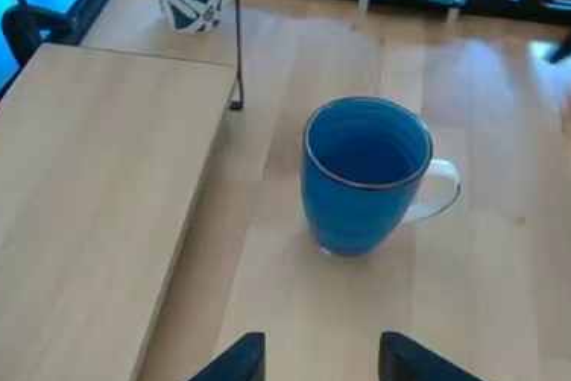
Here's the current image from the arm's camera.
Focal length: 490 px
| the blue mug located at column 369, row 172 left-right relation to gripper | right |
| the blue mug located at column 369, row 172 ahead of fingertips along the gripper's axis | 281 millimetres |
